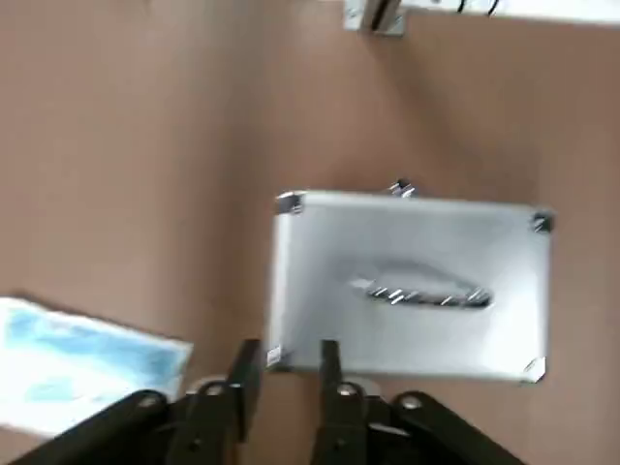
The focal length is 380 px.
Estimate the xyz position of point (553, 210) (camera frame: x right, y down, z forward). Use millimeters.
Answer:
(318, -36, 491)

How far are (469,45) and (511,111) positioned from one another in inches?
4.08

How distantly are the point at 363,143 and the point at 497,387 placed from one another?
0.360 meters

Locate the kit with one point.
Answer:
(412, 281)

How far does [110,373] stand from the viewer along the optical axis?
17.82 inches

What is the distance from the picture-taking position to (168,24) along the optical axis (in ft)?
1.557

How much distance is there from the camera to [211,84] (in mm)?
475

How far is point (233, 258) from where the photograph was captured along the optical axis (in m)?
0.474

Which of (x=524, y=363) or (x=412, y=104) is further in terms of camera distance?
(x=412, y=104)

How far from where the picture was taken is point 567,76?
49.5 centimetres

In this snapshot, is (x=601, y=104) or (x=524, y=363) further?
(x=601, y=104)

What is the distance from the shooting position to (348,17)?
484mm

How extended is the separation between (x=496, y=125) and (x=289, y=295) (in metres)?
0.360

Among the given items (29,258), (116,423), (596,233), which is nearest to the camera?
(116,423)

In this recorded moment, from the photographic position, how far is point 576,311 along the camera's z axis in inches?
19.36

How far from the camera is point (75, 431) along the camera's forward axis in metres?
0.089

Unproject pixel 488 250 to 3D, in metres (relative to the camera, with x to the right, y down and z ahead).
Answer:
(0.169, 0.012, 0.357)

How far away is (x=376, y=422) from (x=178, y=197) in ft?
1.393
